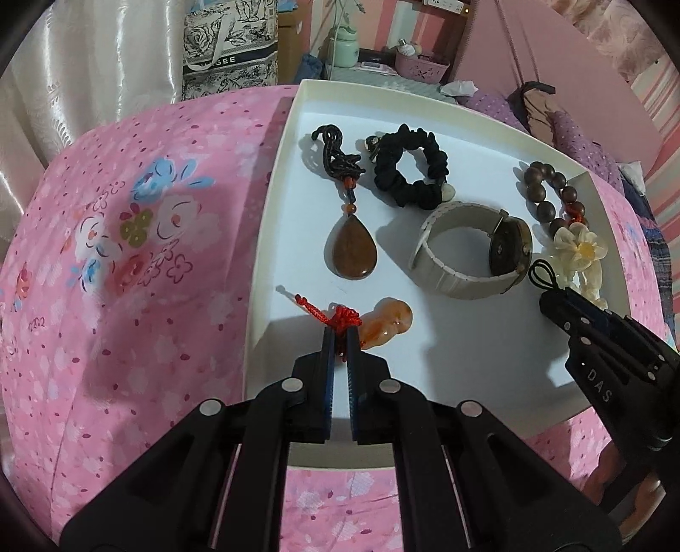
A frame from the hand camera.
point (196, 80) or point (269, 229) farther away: Point (196, 80).
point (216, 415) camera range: 2.4 inches.
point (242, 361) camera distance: 4.9 inches.
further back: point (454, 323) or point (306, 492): Point (454, 323).
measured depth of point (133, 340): 4.5 inches.
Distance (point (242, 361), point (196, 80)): 26.4 inches.
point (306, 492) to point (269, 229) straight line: 5.7 inches.
